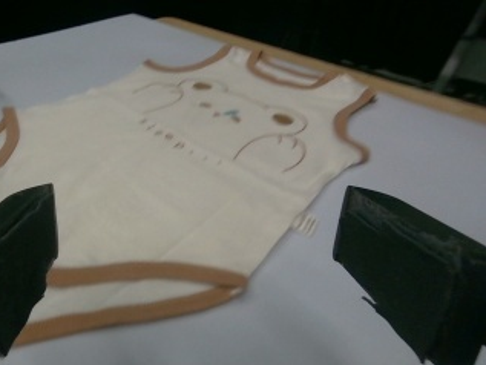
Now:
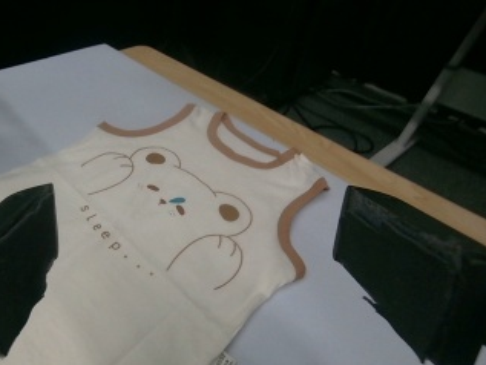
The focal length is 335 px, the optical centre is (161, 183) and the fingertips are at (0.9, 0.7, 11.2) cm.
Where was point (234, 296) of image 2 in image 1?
[305, 173]
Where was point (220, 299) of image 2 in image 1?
[291, 177]
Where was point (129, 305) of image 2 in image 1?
[204, 184]
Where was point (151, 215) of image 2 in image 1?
[208, 123]
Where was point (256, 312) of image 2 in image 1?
[329, 184]
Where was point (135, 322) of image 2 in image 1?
[213, 195]
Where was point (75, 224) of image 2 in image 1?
[137, 132]
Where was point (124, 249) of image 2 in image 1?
[189, 147]
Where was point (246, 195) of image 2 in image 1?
[296, 106]
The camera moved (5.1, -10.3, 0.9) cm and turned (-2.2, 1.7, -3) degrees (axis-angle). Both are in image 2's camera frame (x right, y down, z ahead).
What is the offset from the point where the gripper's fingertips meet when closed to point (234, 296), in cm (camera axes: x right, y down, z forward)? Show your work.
In image 1: (305, 173)
Lens distortion: small
Without the rotation = (305, 173) rotated by (2.2, -1.7, 3) degrees = (294, 168)
Disparity in y = 168 - 296 = -128 px
Pixels from centre = 168 - 183 = -15 px
Depth = (focal length * move down - pixels from centre * move ahead) / disparity = (335 * (-10.3) - (-15) * 0.9) / (-128) = (-3450.5 - (-13.5)) / (-128) = -3437 / (-128) = 26.9 cm
Right of the camera = (x - centre x) * depth / focal length = (234 - 161) * 26.9 / 335 = 5.9 cm
Down from the camera = (y - centre y) * depth / focal length = (296 - 183) * 26.9 / 335 = 9.1 cm
Offset = (right, down, depth) - fingertips = (5.9, 9.1, 26.9) - (0.9, 0.7, 11.2) = (5.0, 8.4, 15.7) cm
Between the fingers? no
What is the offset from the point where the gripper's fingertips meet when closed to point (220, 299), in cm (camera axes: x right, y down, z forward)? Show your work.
In image 1: (291, 177)
Lens distortion: small
Without the rotation = (291, 177) rotated by (2.2, -1.7, 3) degrees = (280, 171)
Disparity in y = 171 - 299 = -128 px
Pixels from centre = 171 - 183 = -12 px
Depth = (focal length * move down - pixels from centre * move ahead) / disparity = (335 * (-10.3) - (-12) * 0.9) / (-128) = (-3450.5 - (-10.8)) / (-128) = -3439.7 / (-128) = 26.9 cm
Right of the camera = (x - centre x) * depth / focal length = (220 - 161) * 26.9 / 335 = 4.7 cm
Down from the camera = (y - centre y) * depth / focal length = (299 - 183) * 26.9 / 335 = 9.3 cm
Offset = (right, down, depth) - fingertips = (4.7, 9.3, 26.9) - (0.9, 0.7, 11.2) = (3.8, 8.6, 15.7) cm
Between the fingers? no
